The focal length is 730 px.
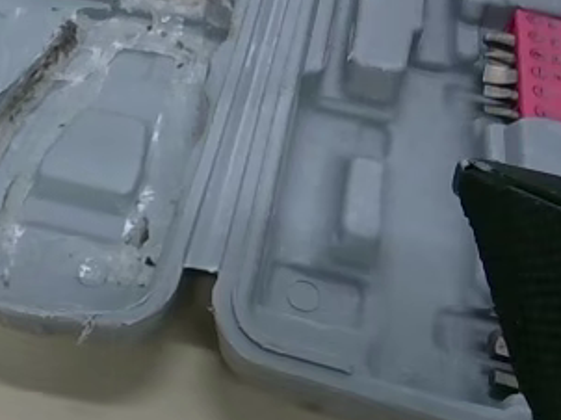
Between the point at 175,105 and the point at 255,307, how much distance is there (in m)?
0.067

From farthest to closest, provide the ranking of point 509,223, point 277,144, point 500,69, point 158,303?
point 500,69, point 277,144, point 158,303, point 509,223

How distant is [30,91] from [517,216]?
0.487ft

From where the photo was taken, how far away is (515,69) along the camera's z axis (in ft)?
0.727

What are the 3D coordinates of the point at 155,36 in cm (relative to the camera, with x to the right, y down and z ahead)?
(-3.8, -5.3, 21.7)

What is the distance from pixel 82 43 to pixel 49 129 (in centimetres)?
3.6

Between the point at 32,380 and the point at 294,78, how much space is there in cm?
10.0

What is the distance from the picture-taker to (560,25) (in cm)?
22.6

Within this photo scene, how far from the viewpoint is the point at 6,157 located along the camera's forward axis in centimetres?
18.6

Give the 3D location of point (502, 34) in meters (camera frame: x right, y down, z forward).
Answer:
(0.067, -0.054, 0.231)

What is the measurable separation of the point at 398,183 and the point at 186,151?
0.184 ft

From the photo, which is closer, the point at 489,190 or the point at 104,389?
the point at 489,190

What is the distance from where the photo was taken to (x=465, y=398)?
6.56 inches

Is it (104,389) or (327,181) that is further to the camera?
(327,181)

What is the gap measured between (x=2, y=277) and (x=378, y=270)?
3.52 inches

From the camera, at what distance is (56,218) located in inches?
7.00

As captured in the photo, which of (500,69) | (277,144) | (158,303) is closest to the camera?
(158,303)

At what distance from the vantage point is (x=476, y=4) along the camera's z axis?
0.229 m

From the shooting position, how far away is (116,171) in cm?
18.6

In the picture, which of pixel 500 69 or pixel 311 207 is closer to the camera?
pixel 311 207

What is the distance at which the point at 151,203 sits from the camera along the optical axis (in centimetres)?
18.7

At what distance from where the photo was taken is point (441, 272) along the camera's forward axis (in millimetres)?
183

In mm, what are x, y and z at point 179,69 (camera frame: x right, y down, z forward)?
(-30, -41, 210)
